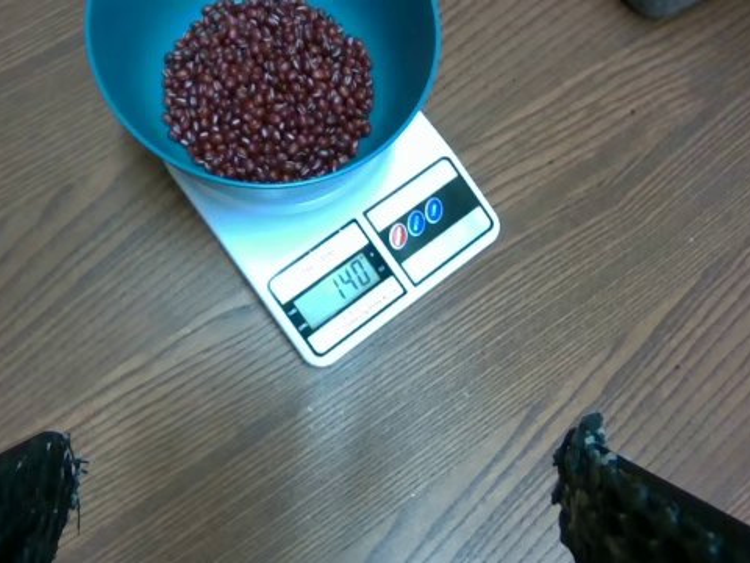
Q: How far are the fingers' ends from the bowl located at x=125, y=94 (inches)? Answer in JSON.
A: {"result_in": 8.6}
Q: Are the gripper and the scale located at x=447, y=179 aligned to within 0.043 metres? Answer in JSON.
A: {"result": false}
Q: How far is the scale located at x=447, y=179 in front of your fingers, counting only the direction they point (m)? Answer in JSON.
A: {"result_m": 0.244}
